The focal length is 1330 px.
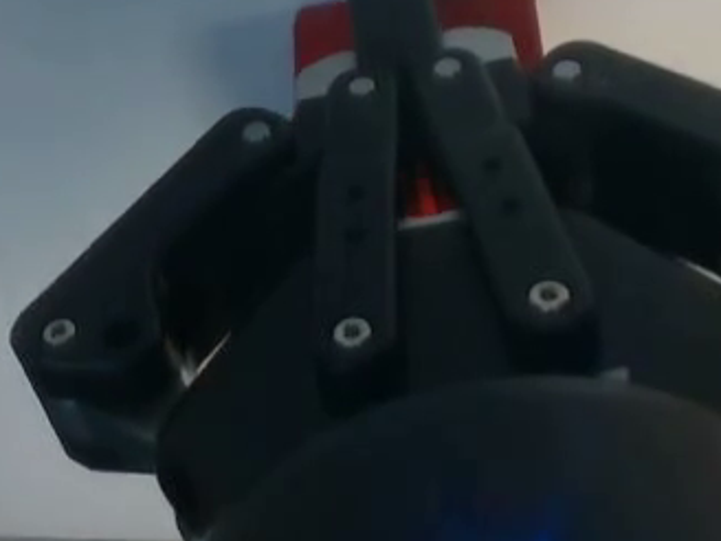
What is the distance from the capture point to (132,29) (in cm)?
29.9

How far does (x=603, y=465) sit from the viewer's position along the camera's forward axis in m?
0.12

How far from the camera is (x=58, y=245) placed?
0.37 meters

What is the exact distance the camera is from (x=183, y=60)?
30.8cm

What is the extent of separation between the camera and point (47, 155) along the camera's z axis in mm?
338

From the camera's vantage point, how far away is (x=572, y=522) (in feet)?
0.37

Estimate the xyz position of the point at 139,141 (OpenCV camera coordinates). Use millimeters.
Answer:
(-56, -32, 333)

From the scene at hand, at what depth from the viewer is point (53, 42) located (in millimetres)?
302

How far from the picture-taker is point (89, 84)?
315 millimetres

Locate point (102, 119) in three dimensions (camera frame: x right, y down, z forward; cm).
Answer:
(-6.4, -3.7, 32.6)

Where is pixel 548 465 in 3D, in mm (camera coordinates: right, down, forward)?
(16, 16, 117)

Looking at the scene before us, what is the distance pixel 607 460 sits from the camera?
117 mm
